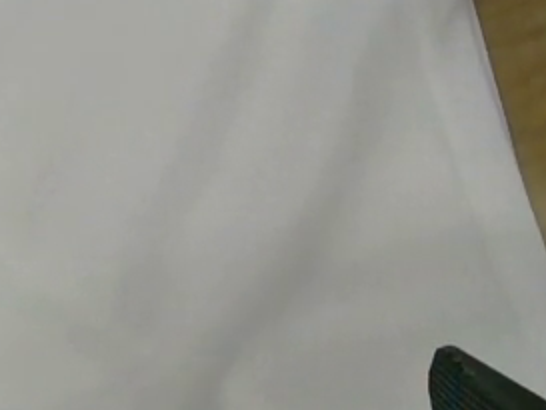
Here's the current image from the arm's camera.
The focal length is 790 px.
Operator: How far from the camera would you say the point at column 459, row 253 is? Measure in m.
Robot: 0.277 meters
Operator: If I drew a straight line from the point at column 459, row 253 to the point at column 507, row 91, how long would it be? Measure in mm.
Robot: 57 millimeters
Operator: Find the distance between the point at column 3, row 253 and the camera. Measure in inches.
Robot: 12.1 inches
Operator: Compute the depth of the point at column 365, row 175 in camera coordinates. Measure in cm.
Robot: 28.3 centimeters
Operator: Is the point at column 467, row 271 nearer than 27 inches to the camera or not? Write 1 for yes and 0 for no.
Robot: 1
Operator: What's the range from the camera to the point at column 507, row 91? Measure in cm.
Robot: 27.5 centimeters
